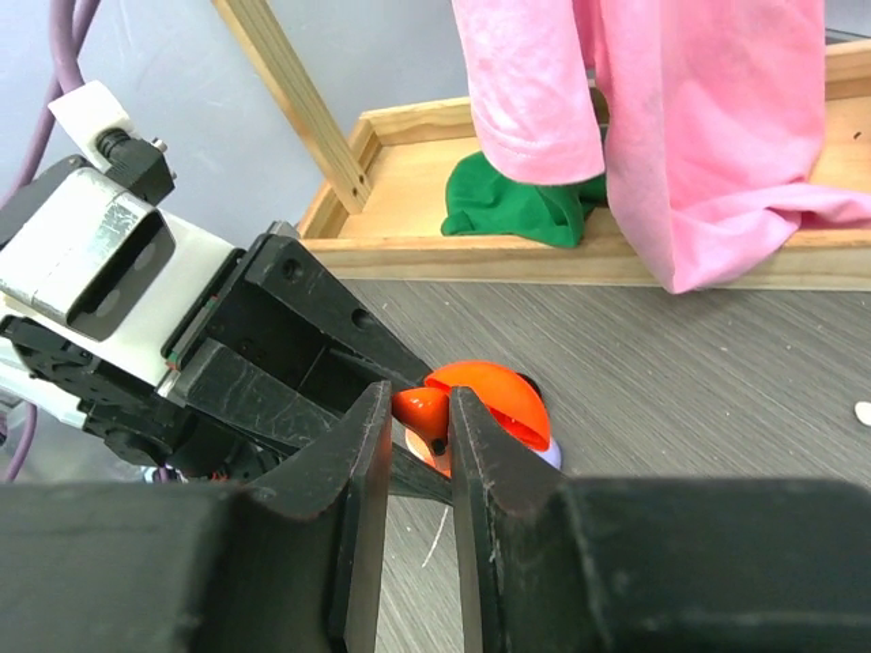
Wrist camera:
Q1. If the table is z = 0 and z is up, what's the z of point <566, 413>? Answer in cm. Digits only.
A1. 0.0

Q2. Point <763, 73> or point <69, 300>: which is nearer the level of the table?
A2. point <763, 73>

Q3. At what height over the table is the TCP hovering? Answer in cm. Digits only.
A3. 27.1

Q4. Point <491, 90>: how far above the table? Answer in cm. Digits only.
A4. 26.7

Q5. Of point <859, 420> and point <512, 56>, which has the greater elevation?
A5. point <512, 56>

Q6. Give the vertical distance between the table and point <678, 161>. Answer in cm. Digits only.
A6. 8.0

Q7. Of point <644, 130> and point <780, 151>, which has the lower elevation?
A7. point <780, 151>

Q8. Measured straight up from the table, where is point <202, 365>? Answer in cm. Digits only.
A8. 28.0

